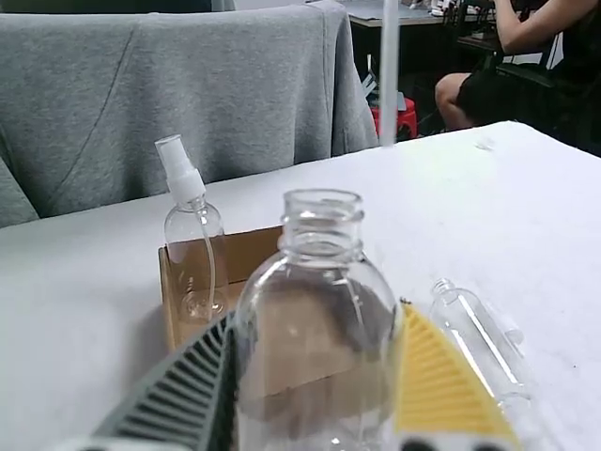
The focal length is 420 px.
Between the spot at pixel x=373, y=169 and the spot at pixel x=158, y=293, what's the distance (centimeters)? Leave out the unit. 36
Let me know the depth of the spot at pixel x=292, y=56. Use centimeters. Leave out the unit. 54
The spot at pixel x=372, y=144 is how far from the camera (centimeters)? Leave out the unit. 67
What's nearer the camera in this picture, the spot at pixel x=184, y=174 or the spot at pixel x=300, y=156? spot at pixel x=184, y=174
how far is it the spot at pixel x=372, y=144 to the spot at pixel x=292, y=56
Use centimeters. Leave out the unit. 20
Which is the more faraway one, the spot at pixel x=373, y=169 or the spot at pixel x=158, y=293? spot at pixel x=373, y=169
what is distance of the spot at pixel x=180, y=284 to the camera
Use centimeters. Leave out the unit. 35
